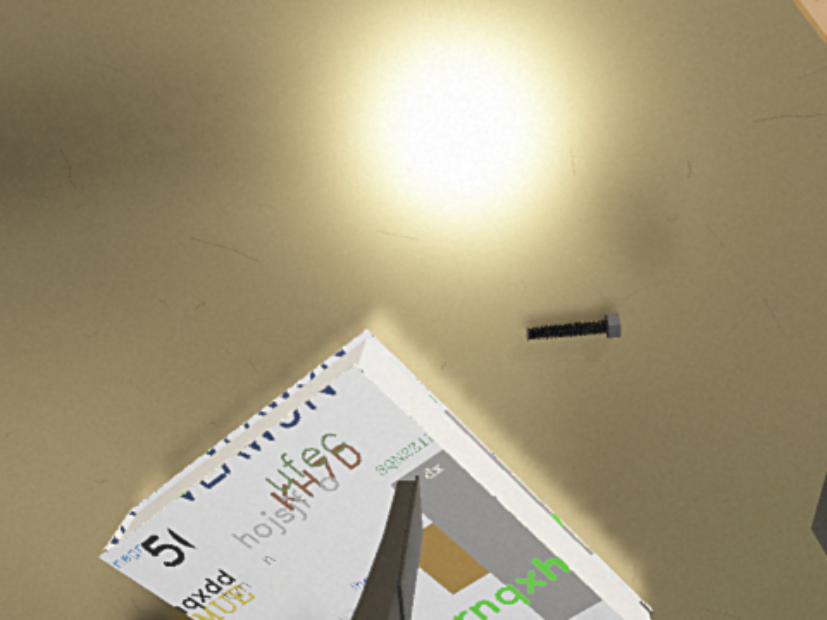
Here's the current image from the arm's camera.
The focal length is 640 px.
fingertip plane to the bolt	0.069 metres
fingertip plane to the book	0.049 metres
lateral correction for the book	0.081 metres to the left
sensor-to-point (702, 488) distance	0.240 metres
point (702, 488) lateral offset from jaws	0.048 metres to the right
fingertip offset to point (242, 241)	0.103 metres to the left, 0.036 metres up, 0.071 metres forward
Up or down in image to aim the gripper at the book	Down
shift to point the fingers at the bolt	0.002 metres to the left, 0.007 metres up
